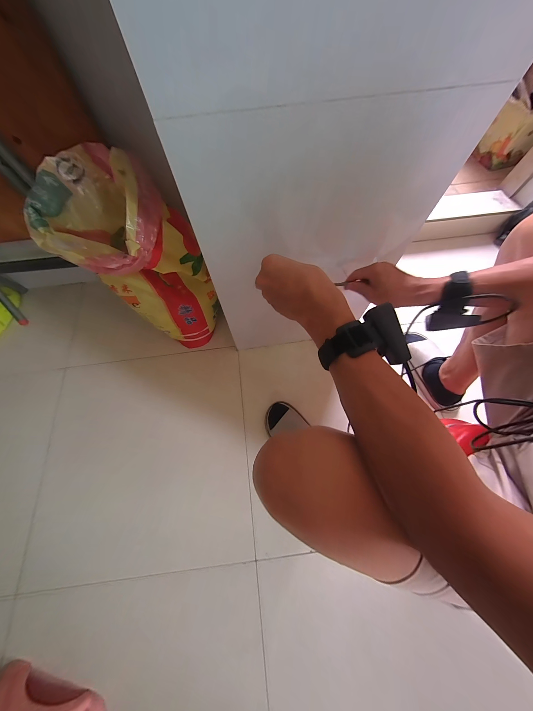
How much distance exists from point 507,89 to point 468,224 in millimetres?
851

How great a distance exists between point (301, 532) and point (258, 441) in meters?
0.55

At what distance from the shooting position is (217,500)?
675 mm

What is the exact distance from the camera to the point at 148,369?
2.576ft

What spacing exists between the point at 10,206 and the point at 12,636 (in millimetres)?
1095

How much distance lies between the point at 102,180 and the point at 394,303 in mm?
672

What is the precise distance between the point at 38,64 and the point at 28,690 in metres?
1.24

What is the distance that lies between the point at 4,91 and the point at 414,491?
33.44 inches

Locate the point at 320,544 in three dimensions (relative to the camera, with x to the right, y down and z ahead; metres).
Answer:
(0.050, 0.174, 0.208)

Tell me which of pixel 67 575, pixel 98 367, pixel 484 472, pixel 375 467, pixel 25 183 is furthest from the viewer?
pixel 98 367

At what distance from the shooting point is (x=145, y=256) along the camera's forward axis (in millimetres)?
450

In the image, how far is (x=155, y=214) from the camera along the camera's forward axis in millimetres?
432

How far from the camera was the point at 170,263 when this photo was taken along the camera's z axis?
549 millimetres

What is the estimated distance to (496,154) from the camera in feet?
3.14

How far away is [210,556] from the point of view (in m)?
0.58

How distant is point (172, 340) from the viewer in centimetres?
82.4

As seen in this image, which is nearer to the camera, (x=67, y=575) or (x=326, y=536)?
(x=326, y=536)

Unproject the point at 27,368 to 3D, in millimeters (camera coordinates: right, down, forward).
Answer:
(-830, 46, 786)

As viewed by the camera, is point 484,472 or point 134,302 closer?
point 484,472

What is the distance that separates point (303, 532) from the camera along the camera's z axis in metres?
0.21

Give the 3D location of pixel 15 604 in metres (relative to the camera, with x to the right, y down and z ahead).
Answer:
(-0.633, 0.629, 0.571)

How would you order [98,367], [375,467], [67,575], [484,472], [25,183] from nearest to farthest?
[375,467] < [484,472] < [25,183] < [67,575] < [98,367]

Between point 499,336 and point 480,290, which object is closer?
point 480,290
